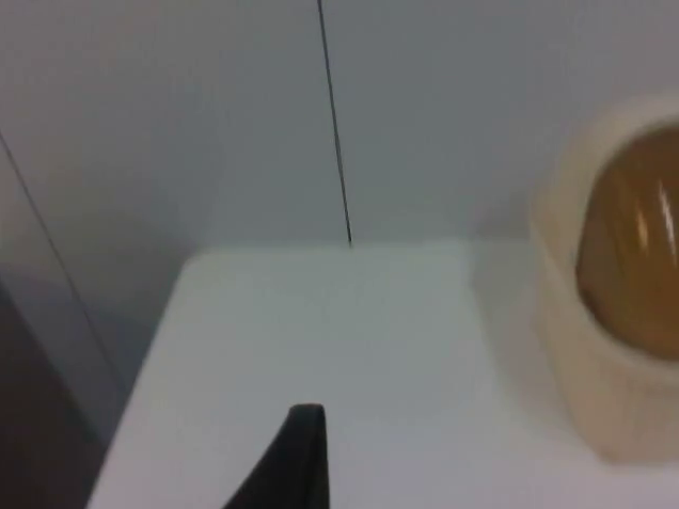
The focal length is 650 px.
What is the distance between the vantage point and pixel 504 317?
70.9 cm

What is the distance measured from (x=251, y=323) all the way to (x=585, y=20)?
470mm

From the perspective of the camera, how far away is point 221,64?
0.715m

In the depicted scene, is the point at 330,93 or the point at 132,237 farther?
the point at 132,237

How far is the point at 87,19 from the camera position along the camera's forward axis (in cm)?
69.5

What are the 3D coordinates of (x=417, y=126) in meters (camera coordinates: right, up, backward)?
(0.089, 0.144, -0.742)

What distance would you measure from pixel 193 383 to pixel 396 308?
23.4 cm

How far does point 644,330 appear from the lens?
1.596 feet

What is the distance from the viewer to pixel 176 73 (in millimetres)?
724

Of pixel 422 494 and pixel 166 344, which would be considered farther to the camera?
pixel 166 344

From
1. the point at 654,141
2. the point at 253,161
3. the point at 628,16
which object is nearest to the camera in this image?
the point at 654,141

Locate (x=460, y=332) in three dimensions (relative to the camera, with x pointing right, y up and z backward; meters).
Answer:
(0.129, -0.083, -0.697)

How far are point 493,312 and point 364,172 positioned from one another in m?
0.223

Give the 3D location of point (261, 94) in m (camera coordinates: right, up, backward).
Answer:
(-0.087, 0.178, -0.732)

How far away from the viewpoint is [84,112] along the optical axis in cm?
76.2

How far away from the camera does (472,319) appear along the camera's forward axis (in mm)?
710

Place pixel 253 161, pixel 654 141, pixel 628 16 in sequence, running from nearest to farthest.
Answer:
pixel 654 141
pixel 628 16
pixel 253 161

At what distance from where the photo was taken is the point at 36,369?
1.031 metres

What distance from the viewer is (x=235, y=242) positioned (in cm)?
86.2

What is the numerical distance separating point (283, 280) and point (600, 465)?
406 millimetres

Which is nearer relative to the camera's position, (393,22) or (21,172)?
(393,22)

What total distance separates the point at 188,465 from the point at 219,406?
0.070 m

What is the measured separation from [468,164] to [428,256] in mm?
121
